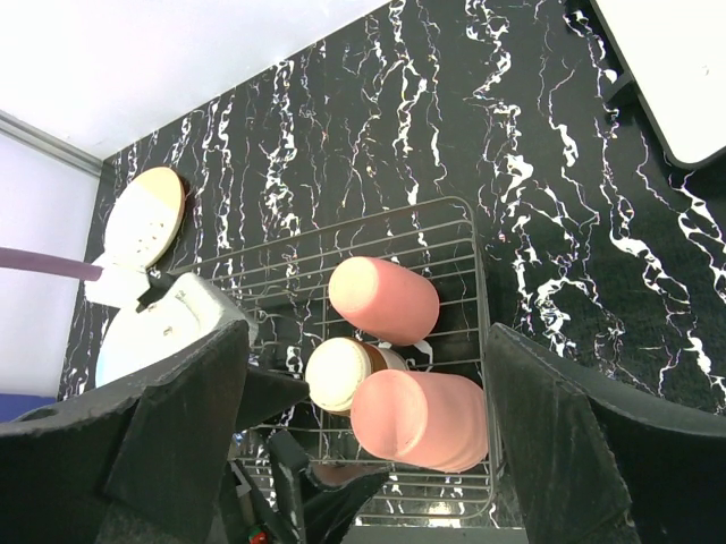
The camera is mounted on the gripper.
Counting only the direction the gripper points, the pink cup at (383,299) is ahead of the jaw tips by 14.6 cm.
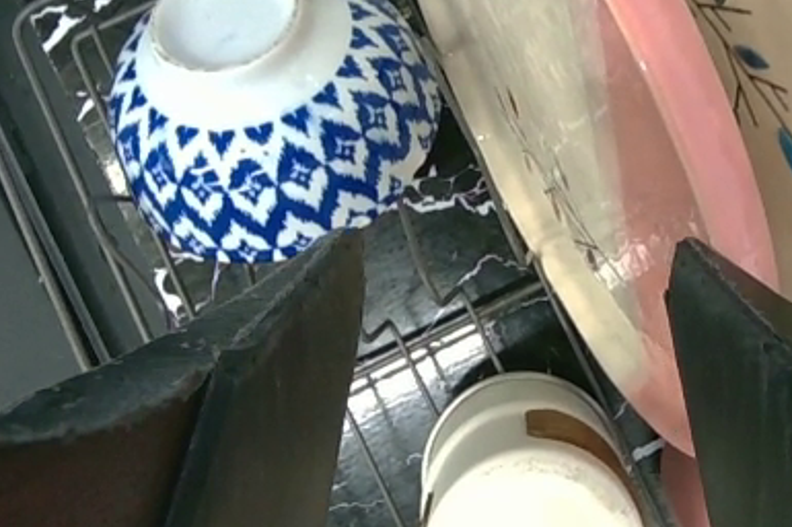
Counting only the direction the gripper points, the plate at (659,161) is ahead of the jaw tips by 2.2 cm.
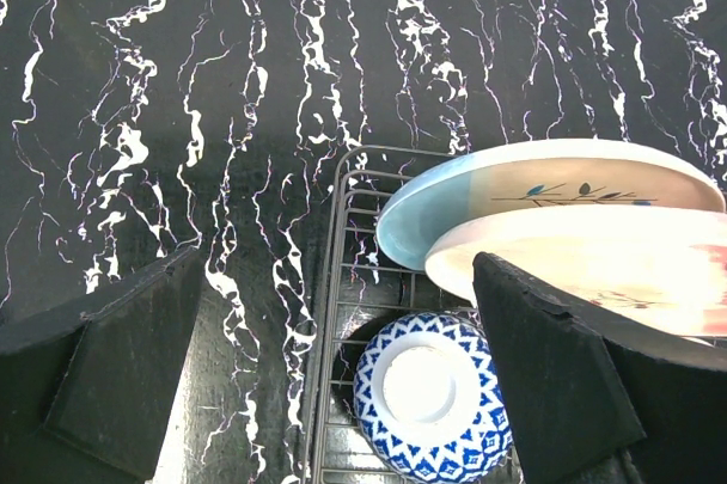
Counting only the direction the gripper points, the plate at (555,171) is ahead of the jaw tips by 9.2 cm.
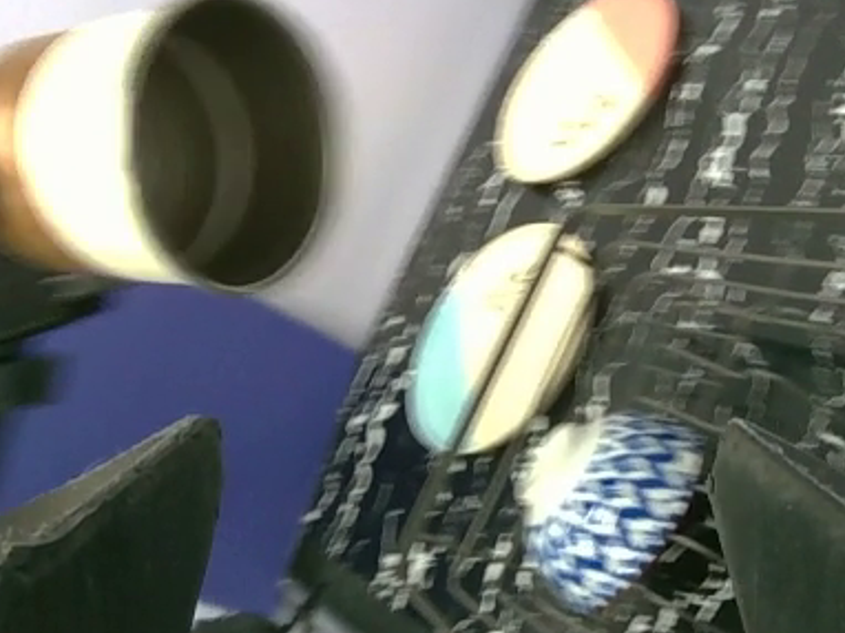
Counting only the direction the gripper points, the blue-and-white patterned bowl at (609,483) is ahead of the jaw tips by 13.2 cm.
